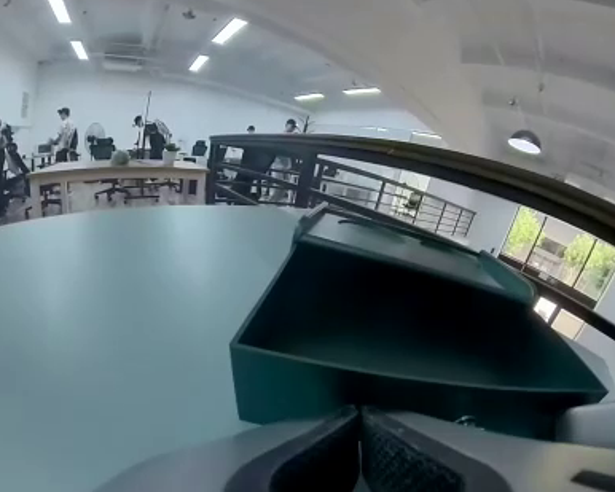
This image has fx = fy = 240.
Q1. Check which of pixel (188, 331) and pixel (485, 390) is farther from the camera.
A1. pixel (188, 331)

Q2. How long would a straight line from pixel (373, 242) to pixel (485, 390) be in inches? Just the number.
A2. 6.3

Q3. How far back from the lens is pixel (507, 400) in inches? Just the number.
A3. 3.3

Q4. For the log: distance between pixel (306, 381) and pixel (193, 172) in inches? Just the number.
A4. 76.5

